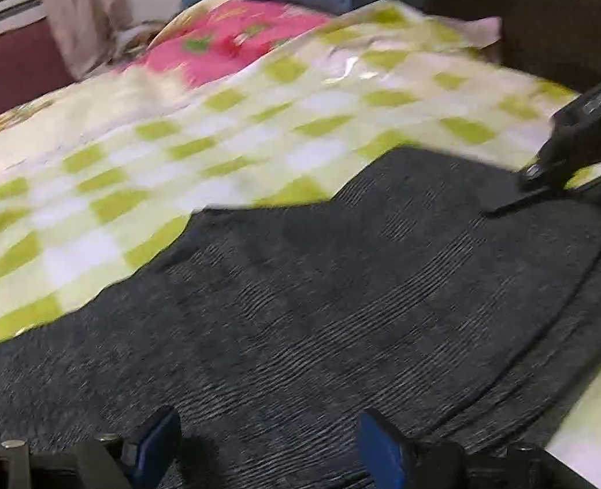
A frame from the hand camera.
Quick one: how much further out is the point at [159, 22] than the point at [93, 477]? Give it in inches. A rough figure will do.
72
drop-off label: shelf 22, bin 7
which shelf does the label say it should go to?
shelf 22
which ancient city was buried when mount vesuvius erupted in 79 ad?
pompeii was buried by the eruption, along with nearby towns like herculaneum.
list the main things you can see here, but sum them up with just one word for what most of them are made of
fabric
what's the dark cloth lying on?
a checked sheet
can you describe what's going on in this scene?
a dark grey piece of clothing or cloth with faint stripes is spread over a green and white checked sheet. a black gripper is at the right edge, touching or close to the dark fabric, and more gripper parts show along the bottom. there's a bright pink patterned cloth further back.
